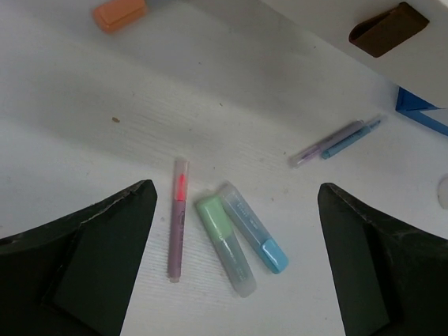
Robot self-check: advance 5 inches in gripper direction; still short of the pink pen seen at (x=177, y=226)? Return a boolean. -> False
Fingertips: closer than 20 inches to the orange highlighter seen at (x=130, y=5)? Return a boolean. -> True
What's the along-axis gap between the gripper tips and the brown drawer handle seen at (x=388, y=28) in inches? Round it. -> To be level with the brown drawer handle seen at (x=388, y=28), the gripper must still advance 3 inches.
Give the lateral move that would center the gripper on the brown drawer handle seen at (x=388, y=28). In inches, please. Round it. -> Compared with the fingertips, the brown drawer handle seen at (x=388, y=28) sits off to the side by 3 inches to the right.
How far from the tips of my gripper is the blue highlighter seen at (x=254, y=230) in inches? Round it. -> The blue highlighter seen at (x=254, y=230) lies roughly 8 inches from the fingertips.
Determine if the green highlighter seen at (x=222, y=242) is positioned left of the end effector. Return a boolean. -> True
